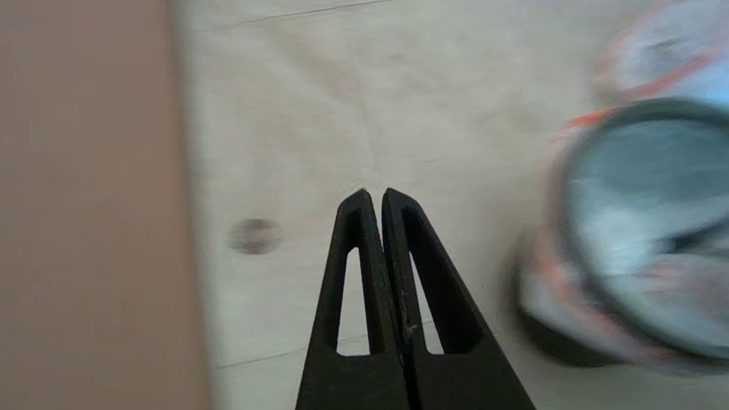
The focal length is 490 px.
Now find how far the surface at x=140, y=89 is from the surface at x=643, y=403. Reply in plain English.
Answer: Close to 78.4 cm.
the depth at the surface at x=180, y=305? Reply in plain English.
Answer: Maybe 60.6 cm.
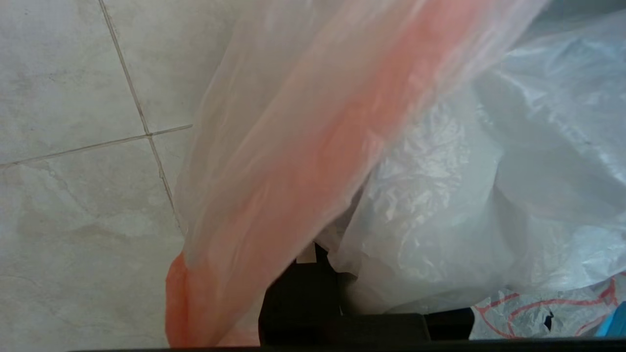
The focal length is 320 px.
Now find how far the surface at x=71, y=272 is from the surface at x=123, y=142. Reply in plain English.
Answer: Close to 15.2 cm.
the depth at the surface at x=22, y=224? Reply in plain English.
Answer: Maybe 29.7 cm.
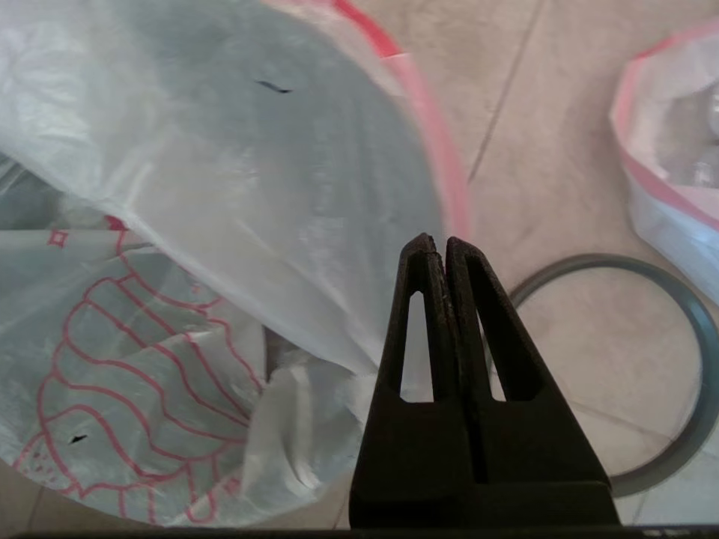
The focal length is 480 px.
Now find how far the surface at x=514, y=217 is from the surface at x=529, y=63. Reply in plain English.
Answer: Close to 15.6 cm.
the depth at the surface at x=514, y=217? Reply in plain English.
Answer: Maybe 47.6 cm.
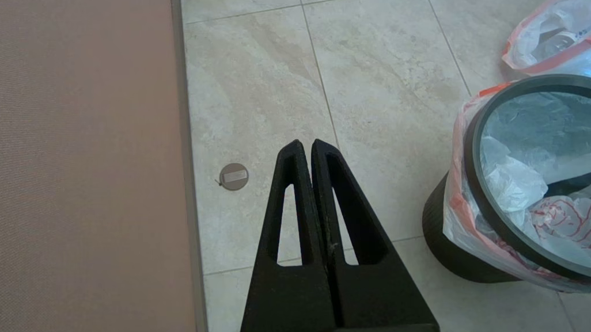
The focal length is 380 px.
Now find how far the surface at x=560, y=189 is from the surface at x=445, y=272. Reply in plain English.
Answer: Close to 23.5 cm.
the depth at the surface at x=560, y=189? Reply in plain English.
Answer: Maybe 54.2 cm.
